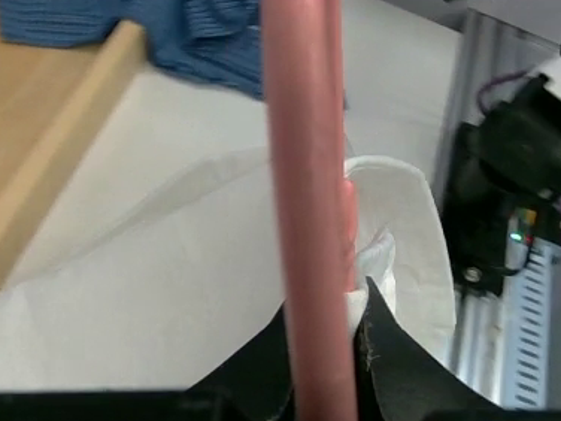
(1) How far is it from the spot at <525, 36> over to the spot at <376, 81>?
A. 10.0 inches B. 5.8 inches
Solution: A.
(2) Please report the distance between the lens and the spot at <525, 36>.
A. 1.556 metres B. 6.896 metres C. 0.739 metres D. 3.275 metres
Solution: C.
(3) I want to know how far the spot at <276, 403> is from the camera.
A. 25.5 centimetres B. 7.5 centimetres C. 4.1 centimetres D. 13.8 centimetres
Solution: B.
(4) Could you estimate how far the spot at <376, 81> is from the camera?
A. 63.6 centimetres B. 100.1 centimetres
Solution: A.
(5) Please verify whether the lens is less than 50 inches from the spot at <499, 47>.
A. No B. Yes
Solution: B.
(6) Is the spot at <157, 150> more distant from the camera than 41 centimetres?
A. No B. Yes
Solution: B.
